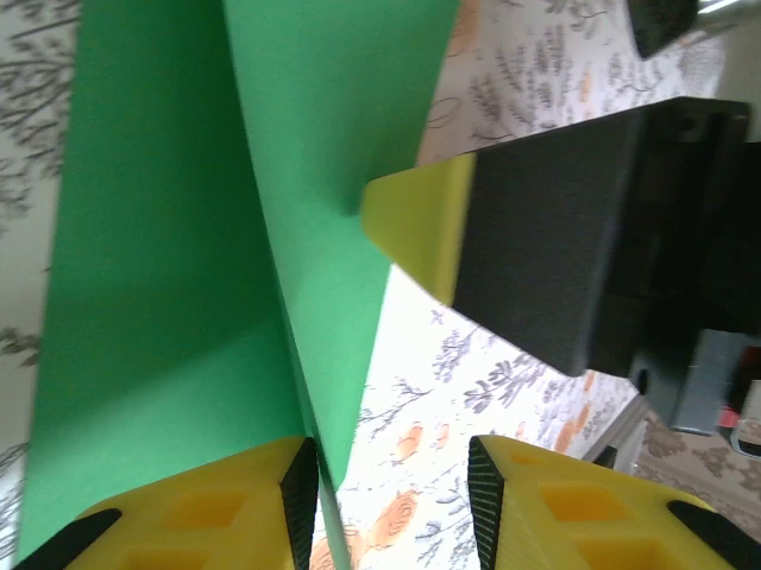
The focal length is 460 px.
Where does the green paper at column 168, row 377 sit laterally compared with the fingertips? Answer in a sentence.

The horizontal offset in the image from the tool tip to the green paper at column 168, row 377 is 5.2 cm left.

How far is the green paper at column 168, row 377 in front of your fingers, counting only the direction they point? Answer in a sentence.

The approach-axis offset between the TCP and the green paper at column 168, row 377 is 1.7 cm.

